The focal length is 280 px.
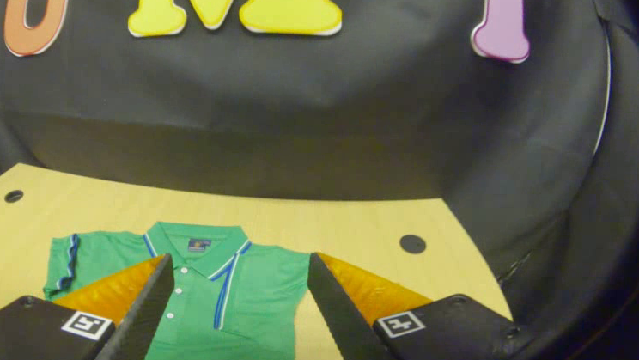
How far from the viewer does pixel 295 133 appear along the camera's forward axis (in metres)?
0.435

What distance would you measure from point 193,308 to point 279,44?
0.426 meters

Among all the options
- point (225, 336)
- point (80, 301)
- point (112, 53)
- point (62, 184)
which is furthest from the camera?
point (62, 184)

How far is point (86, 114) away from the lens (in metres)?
0.362

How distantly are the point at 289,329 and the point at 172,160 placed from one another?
382 mm

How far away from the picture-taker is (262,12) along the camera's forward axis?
313 mm

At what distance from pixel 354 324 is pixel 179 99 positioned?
42.1 centimetres

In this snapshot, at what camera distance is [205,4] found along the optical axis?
11.69 inches

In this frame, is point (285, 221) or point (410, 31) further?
point (285, 221)

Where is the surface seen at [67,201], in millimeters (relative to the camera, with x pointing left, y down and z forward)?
(491, 75, 381)

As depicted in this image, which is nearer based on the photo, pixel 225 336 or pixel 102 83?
pixel 225 336

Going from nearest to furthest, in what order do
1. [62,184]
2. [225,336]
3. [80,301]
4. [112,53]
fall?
[80,301] < [225,336] < [112,53] < [62,184]

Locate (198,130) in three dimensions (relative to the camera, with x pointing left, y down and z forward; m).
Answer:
(0.195, -0.090, 0.410)

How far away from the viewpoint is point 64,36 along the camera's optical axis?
0.270 meters

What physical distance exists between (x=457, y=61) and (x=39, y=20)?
0.797 metres

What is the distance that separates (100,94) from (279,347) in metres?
0.533

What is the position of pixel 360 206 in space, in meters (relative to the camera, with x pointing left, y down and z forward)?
(-0.086, 0.063, 0.564)

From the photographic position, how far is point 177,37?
1.052 ft

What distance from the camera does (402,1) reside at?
1.024 ft

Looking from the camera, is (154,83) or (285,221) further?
(285,221)

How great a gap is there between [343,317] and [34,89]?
68.3 cm

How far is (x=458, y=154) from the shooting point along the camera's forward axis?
1.663 feet

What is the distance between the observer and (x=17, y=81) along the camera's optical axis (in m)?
0.285
